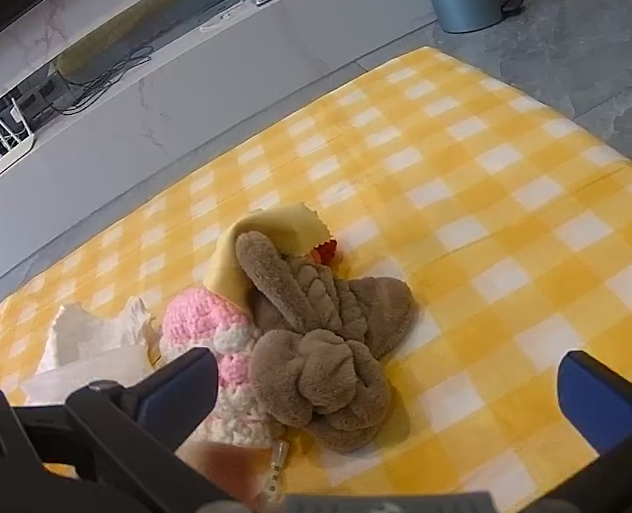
the spot at (x=411, y=387) camera distance	1.0 feet.
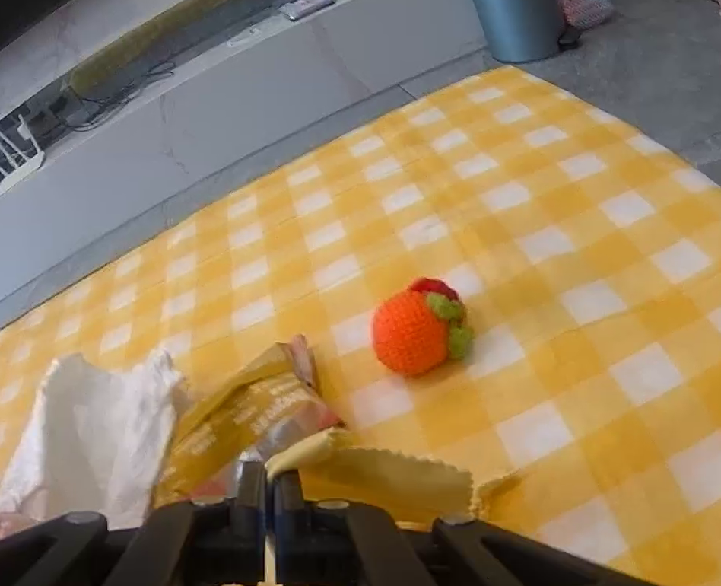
the spot at (x=560, y=344) camera distance	0.9 feet.
